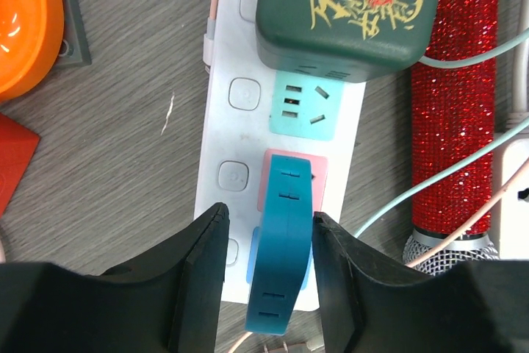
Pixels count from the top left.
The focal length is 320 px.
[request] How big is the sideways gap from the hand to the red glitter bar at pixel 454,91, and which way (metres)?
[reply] 0.091m right.
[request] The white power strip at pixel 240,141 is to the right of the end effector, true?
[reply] No.
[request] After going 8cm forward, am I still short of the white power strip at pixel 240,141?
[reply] No.
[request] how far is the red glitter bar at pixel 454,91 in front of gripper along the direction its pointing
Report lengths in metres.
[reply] 0.050m.
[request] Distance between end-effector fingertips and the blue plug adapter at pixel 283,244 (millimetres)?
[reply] 49mm.
